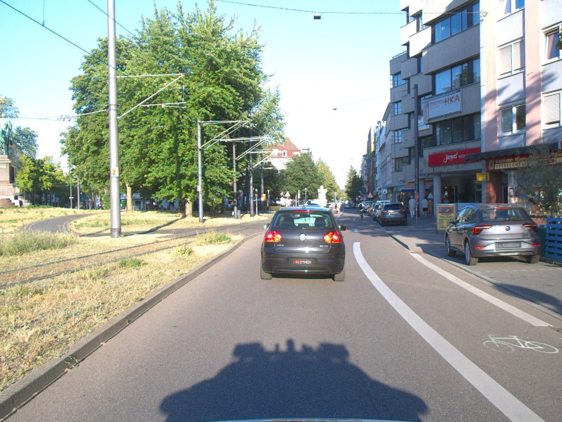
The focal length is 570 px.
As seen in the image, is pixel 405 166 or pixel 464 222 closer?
pixel 464 222

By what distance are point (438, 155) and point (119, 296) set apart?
39.3 metres

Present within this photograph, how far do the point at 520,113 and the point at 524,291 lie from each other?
23.9 m

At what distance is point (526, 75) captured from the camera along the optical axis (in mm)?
28100

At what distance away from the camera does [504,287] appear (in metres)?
10.5

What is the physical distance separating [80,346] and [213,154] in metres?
37.3

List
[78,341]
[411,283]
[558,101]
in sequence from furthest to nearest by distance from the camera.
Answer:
[558,101], [411,283], [78,341]

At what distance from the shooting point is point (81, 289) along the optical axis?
9122 mm

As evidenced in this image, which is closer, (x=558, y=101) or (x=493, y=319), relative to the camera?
(x=493, y=319)

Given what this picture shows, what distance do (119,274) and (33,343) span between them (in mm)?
6006

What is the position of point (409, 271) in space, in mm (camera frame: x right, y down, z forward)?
(2931, 1309, 12892)

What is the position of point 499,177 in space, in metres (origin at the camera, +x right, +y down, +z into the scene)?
(11.81, -1.73, 30.55)

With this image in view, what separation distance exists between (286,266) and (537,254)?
6930 mm

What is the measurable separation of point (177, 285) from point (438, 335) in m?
5.11

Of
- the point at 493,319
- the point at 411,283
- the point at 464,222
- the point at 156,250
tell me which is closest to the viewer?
the point at 493,319

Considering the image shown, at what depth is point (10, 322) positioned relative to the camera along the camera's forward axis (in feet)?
22.8

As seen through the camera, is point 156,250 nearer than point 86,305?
No

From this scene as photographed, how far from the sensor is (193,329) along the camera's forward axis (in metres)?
6.98

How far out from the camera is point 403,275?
12327 millimetres

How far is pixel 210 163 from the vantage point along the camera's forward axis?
144 ft

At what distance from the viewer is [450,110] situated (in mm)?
43412

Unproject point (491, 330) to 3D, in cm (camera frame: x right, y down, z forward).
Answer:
(267, 143, 717)

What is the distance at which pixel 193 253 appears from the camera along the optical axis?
52.1 ft
